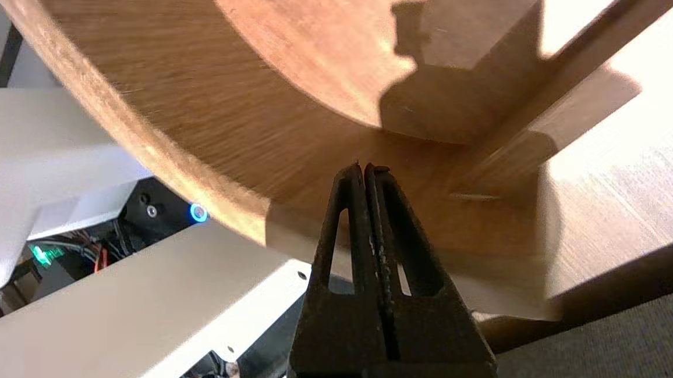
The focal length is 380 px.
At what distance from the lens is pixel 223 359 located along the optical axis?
31.9 cm

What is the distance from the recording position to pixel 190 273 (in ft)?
0.654

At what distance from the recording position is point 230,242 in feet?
0.739

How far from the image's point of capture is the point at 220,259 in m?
0.210

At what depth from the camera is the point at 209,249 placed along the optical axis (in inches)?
8.51

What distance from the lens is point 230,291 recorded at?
191mm

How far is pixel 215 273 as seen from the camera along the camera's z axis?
20.0 cm

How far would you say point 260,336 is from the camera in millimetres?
301

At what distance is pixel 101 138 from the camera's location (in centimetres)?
20.9
